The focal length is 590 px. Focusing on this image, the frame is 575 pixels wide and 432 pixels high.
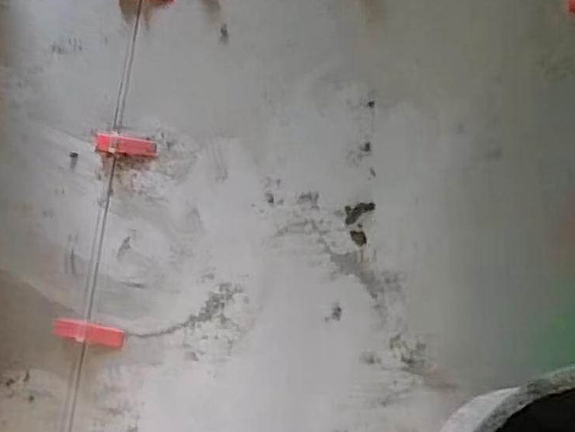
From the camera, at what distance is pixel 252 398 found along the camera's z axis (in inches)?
29.89

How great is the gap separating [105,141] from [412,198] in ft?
1.40

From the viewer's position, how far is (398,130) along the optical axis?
31.68 inches

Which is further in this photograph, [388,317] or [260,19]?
[260,19]

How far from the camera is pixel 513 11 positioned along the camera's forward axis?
0.81 meters

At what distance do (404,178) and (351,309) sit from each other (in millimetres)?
188

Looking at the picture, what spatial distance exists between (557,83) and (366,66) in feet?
0.83

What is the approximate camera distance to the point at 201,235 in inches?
31.17

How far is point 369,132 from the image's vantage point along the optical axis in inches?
31.92

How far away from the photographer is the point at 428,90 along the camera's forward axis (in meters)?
0.81

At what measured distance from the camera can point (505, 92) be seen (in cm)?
81.2

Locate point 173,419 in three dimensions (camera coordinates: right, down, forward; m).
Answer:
(-0.150, 0.266, 0.747)

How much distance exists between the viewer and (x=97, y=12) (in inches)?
33.41

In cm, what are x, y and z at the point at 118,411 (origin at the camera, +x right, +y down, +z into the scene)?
(-22.4, 25.9, 75.1)

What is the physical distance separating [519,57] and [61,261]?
673 mm

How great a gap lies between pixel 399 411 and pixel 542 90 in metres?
0.47

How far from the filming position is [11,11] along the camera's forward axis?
2.751ft

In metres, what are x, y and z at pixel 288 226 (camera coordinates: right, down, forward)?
(0.001, 0.014, 0.796)

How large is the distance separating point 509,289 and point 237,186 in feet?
1.30
